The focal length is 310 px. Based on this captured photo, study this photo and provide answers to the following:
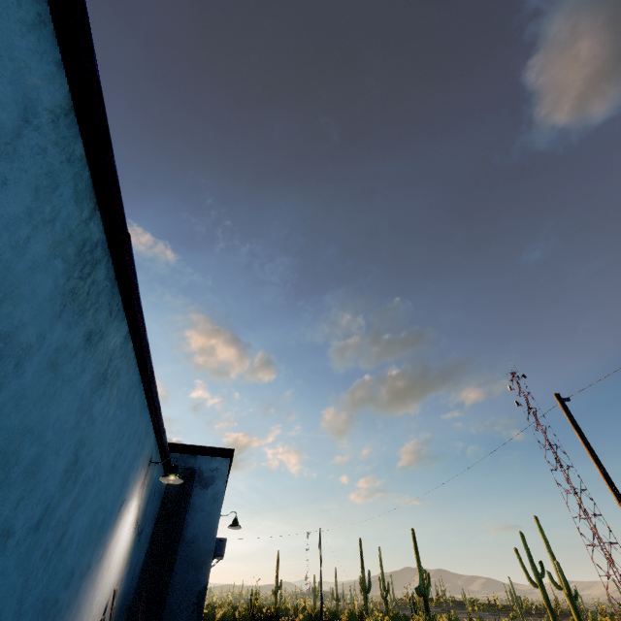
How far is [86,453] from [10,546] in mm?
1049

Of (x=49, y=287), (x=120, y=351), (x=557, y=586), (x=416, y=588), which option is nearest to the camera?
(x=49, y=287)

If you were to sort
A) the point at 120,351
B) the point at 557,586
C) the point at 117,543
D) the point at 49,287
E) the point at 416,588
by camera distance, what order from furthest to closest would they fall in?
the point at 416,588 > the point at 557,586 > the point at 117,543 > the point at 120,351 > the point at 49,287

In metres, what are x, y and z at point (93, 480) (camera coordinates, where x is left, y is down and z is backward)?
(2.59, 2.03, -3.71)

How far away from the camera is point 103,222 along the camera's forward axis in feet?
9.34

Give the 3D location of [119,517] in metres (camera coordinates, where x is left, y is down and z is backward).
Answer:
(3.06, 3.32, -4.98)

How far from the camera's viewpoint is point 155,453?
6.66 m

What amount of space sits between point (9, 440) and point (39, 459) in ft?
1.71

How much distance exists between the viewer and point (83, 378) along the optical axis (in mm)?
3033

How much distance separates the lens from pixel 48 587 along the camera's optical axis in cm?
308

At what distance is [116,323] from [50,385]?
1.13 metres

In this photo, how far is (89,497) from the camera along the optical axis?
3682mm

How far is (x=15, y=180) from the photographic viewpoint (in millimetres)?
1816

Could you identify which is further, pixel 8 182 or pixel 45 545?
pixel 45 545

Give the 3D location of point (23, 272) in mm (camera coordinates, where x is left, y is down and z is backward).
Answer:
(1858, -248, -2012)

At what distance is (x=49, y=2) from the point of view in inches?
71.6

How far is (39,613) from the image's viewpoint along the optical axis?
3008 millimetres

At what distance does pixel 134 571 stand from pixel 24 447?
21.4ft

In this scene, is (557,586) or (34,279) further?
(557,586)

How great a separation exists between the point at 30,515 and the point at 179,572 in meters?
6.81

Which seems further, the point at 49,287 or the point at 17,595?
the point at 17,595

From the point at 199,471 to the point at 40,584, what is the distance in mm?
6513

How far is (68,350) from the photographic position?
268 cm
